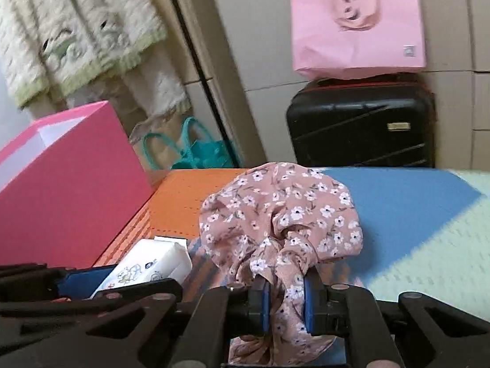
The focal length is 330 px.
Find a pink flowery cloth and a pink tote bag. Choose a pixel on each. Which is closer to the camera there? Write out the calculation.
Pink flowery cloth: at (281, 219), depth ≈ 13.9 cm
Pink tote bag: at (357, 23), depth ≈ 67.2 cm
Comparison: 13.9 < 67.2
Closer to the camera: pink flowery cloth
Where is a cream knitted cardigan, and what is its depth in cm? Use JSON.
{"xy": [75, 15], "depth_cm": 72.6}
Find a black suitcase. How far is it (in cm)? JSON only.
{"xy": [379, 120], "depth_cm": 70.3}
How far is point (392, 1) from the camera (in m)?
0.623
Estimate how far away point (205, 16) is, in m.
1.037
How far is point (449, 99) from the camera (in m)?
0.831
